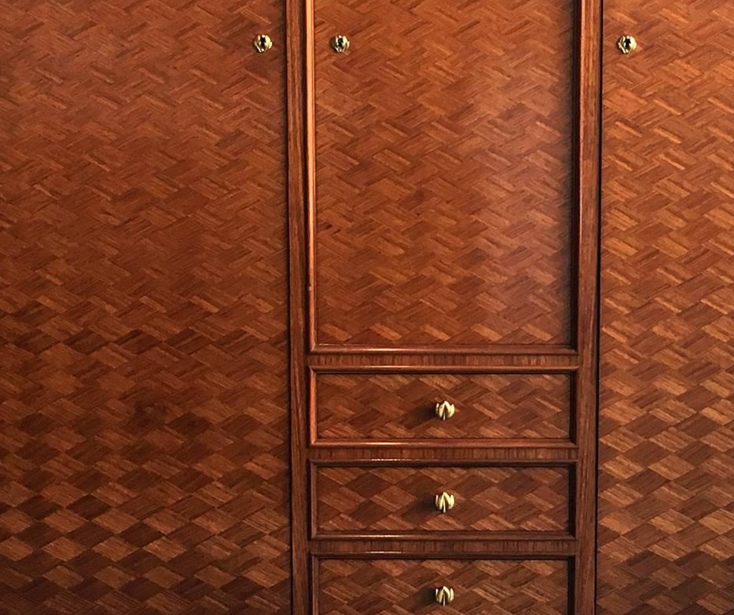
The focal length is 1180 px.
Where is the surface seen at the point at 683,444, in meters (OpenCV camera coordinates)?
(0.54, 0.24, 2.02)

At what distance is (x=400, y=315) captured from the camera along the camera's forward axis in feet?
6.67

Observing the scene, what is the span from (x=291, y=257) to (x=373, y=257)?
0.46ft

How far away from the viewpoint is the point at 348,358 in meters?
2.04

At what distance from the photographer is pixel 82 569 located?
2.13 metres

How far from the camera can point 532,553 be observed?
2.08 m

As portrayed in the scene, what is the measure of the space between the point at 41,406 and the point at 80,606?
360mm

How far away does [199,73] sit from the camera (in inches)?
77.8

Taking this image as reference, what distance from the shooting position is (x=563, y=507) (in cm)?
207

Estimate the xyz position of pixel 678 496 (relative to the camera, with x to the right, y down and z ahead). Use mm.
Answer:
(539, 325, 2039)

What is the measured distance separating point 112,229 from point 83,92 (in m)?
0.24

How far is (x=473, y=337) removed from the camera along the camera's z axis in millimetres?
2032

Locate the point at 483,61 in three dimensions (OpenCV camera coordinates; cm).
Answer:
(19, -41, 194)

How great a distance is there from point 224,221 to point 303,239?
136mm

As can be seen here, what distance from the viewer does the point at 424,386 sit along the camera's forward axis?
6.74 feet

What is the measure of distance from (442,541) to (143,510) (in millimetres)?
519

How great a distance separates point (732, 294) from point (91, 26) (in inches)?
46.0

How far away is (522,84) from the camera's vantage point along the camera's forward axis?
6.38ft
